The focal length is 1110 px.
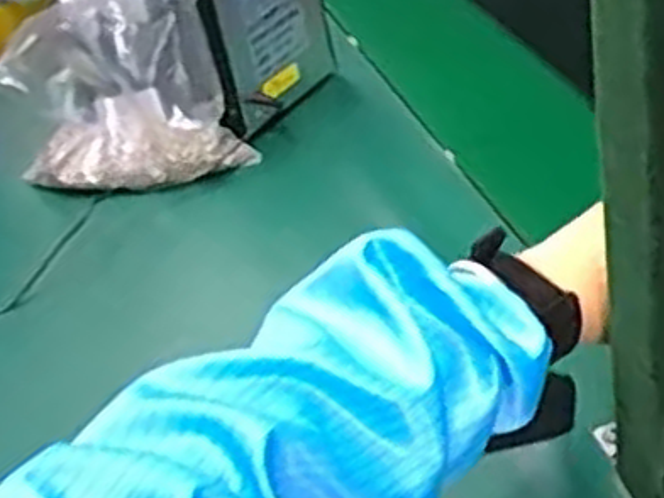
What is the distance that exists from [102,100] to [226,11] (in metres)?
0.119

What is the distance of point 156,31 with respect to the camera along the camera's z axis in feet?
2.670

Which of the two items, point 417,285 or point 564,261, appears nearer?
point 417,285

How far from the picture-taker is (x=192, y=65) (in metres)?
0.821

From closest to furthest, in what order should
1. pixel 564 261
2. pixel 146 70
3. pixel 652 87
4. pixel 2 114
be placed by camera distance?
pixel 652 87 < pixel 564 261 < pixel 146 70 < pixel 2 114

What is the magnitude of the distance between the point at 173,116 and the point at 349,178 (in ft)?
0.452

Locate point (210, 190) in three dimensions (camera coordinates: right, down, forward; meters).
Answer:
(-0.087, -0.044, 0.839)

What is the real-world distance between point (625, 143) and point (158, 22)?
0.486 meters

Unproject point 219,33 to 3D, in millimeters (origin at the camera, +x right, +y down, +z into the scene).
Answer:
(-81, -158, 823)

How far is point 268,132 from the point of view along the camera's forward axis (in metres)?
0.893

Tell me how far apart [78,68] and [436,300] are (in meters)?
0.511

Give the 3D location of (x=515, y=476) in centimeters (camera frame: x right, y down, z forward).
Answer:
(9.0, 11.1, 54.2)

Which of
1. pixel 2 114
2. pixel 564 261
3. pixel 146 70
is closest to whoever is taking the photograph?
pixel 564 261

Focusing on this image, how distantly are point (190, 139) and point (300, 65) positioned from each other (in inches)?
4.56

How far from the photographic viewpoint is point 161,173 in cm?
82.5

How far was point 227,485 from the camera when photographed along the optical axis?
14.53 inches

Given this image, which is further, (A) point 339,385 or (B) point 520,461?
(B) point 520,461

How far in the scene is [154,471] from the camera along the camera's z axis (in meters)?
0.363

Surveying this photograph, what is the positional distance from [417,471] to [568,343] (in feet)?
0.400

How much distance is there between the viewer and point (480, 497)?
53.9 cm

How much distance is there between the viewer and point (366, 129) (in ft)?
2.751

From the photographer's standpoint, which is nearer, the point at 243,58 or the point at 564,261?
the point at 564,261

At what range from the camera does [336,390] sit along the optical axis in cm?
41.1
